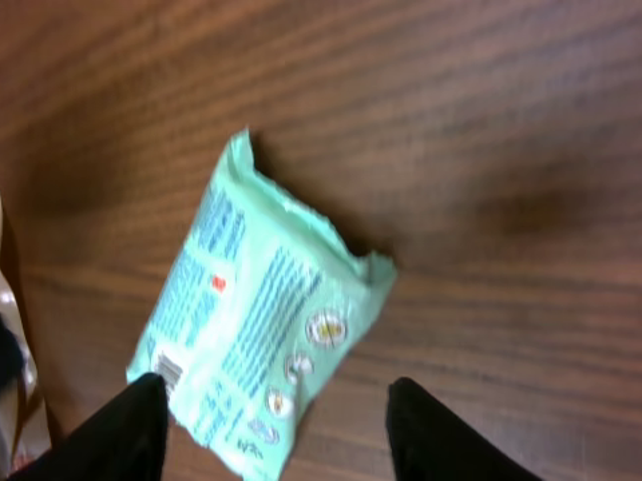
Query: Quick one: depth of the spot at 111,237? Tell me briefly.
Result: I'd estimate 198 millimetres.
Query: Need depth of the spot at 629,226 from the camera. Tell me briefly.
Result: Somewhere near 128 millimetres.
Query: Can you tell how far the spot at 310,138 is from the camera? Tell me briefly.
Result: Close to 156 millimetres.
Query: So how far is the spot at 113,187 from the spot at 111,237? Tell me briefly.
Result: approx 24 millimetres
Query: Quick one: depth of the spot at 421,406? Tell me briefly.
Result: Depth: 78 millimetres.
Query: Which would the camera see as farther away: the spot at 270,239 or the spot at 210,112? Tell me briefly.
Result: That's the spot at 210,112.
Query: distance from camera to the spot at 113,187? Tell me briefly.
Result: Around 193 millimetres.
Query: How far do you reckon the spot at 629,226 is from the spot at 310,138? Tell me briefly.
Result: ~99 millimetres
